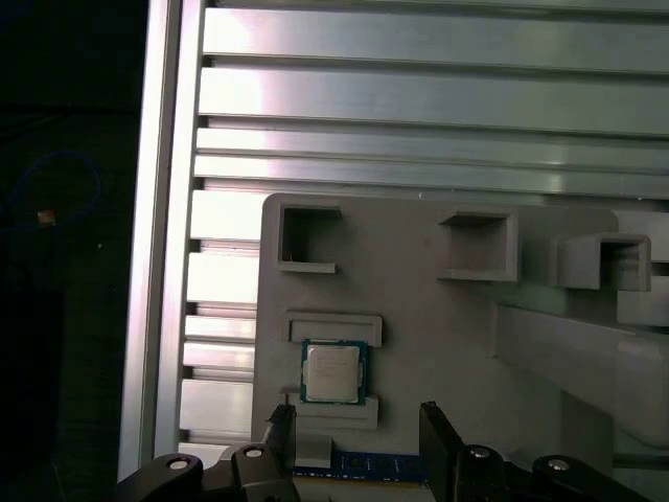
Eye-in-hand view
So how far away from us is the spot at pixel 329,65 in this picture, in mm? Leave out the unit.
267
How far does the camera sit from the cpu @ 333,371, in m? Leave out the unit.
0.236
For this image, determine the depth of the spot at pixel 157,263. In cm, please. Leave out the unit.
26.3
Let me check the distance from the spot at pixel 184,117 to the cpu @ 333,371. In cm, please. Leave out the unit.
18.5
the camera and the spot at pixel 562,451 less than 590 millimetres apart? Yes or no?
Yes
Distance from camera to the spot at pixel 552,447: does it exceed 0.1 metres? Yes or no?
Yes
